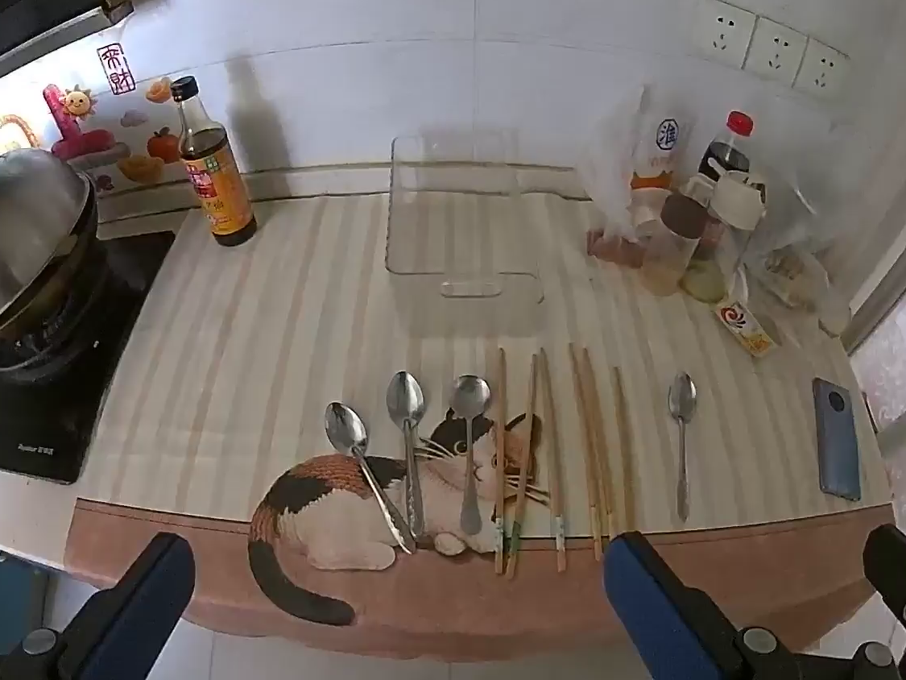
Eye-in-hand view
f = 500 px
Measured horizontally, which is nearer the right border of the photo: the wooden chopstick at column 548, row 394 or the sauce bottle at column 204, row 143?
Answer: the wooden chopstick
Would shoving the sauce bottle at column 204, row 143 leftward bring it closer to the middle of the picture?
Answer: no
